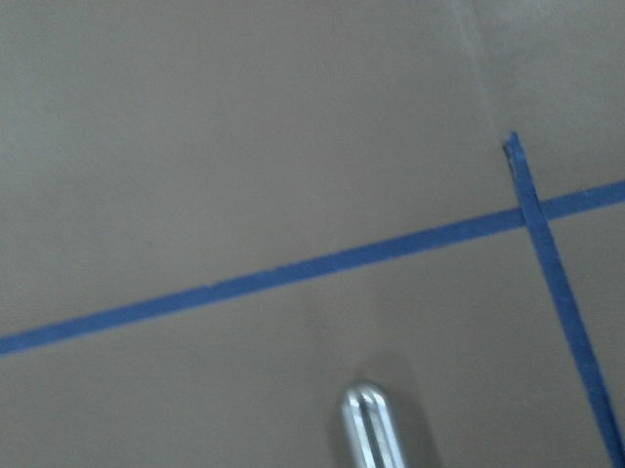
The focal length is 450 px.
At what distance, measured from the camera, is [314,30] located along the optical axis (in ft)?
0.737

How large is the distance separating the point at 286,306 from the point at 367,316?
38mm

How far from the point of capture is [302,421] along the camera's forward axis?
0.666ft

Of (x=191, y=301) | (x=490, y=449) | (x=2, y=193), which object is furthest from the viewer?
(x=2, y=193)

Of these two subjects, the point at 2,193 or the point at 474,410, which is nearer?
the point at 474,410

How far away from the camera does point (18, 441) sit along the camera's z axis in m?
0.219

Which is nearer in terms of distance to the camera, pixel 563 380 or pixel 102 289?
pixel 563 380

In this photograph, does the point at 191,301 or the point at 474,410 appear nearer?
the point at 474,410

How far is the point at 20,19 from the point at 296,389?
0.247 metres

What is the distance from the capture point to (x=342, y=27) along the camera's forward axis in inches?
8.78

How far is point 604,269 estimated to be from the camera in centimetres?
19.6

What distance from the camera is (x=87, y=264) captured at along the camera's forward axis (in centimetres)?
22.6

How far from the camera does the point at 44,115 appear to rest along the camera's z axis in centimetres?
24.0

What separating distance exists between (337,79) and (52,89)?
0.153 meters

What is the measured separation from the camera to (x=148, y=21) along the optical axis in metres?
0.238

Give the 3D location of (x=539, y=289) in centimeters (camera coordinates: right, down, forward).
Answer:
(9.9, 2.3, 19.8)

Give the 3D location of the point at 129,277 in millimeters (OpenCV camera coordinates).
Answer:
(-90, 20, 222)

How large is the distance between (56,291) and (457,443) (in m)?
0.202

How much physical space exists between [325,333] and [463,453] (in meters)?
0.077

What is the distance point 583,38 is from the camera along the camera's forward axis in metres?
0.211

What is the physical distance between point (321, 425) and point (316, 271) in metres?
0.069

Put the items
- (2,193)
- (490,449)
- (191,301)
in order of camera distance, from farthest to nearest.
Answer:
(2,193) > (191,301) > (490,449)

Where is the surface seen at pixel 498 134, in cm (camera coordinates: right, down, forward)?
(8.5, -4.7, 20.9)
